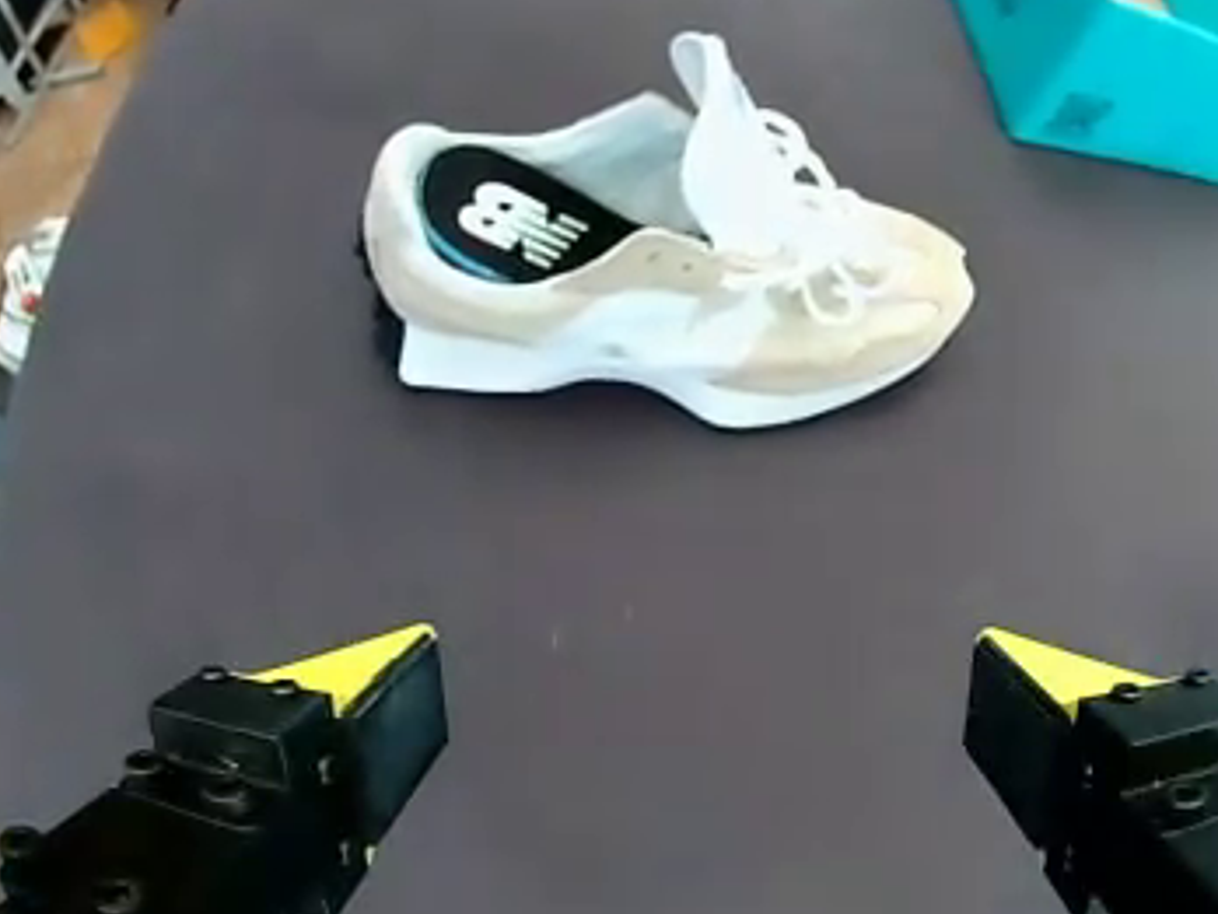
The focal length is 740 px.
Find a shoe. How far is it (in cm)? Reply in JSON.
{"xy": [694, 306], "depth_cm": 28.8}
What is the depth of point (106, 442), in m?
0.296
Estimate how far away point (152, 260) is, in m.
0.341
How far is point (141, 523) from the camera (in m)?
0.285
